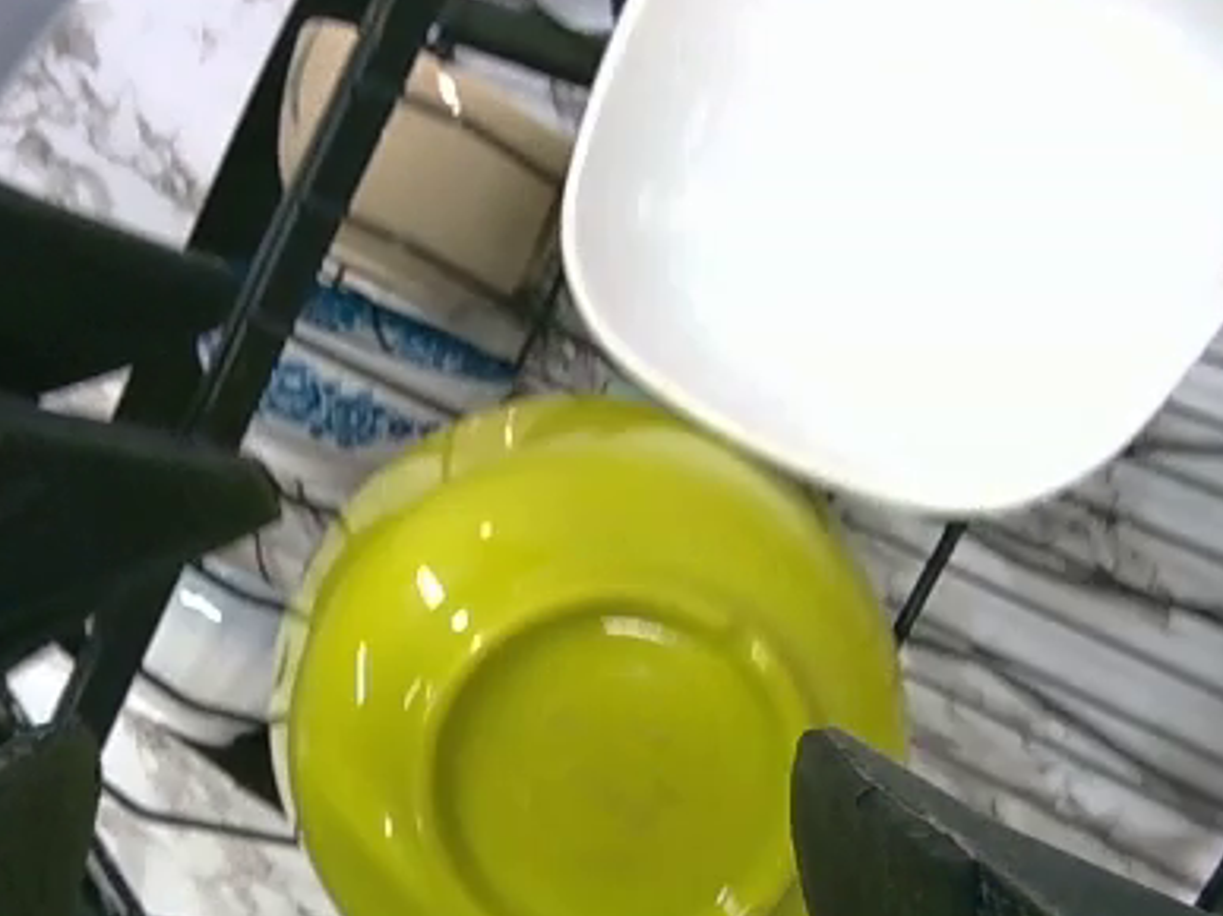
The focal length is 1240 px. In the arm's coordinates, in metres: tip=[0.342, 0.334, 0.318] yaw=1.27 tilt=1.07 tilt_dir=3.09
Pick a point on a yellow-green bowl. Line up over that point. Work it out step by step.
Yellow-green bowl: pixel (576, 630)
Spot straight below the gripper: (565, 758)
Gap right in the picture ≈ 0.004 m
Gap up in the picture ≈ 0.019 m
Picture right, in the arm's axes = (cos(yaw), sin(yaw)) = (cos(1.27), sin(1.27)) = (0.296, 0.955)
Picture up, in the arm's axes = (-sin(yaw), cos(yaw)) = (-0.955, 0.296)
Move = gap right × picture right + gap up × picture up = 0.004 × (0.296, 0.955) + 0.019 × (-0.955, 0.296) = (-0.017, 0.009) m
New position = tip + move = (0.342, 0.334) + (-0.017, 0.009) = (0.325, 0.343) m
Length of the move = √((-0.017)² + 0.009²) = 0.019 m
Lined up before moving (within 0.02 m)? 0.019 < 0.02, so yes
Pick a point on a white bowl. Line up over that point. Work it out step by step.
White bowl: pixel (962, 112)
Spot straight below the gripper: (565, 758)
Gap right in the picture ≈ 0.061 m
Gap up in the picture ≈ 0.106 m
Picture right, in the arm's axes = (cos(yaw), sin(yaw)) = (cos(1.27), sin(1.27)) = (0.296, 0.955)
Picture up, in the arm's axes = (-sin(yaw), cos(yaw)) = (-0.955, 0.296)
Move = gap right × picture right + gap up × picture up = 0.061 × (0.296, 0.955) + 0.106 × (-0.955, 0.296) = (-0.083, 0.090) m
New position = tip + move = (0.342, 0.334) + (-0.083, 0.090) = (0.259, 0.424) m
Length of the move = √((-0.083)² + 0.090²) = 0.122 m
Lined up before moving (within 0.02 m)? 0.122 ≥ 0.02, so no
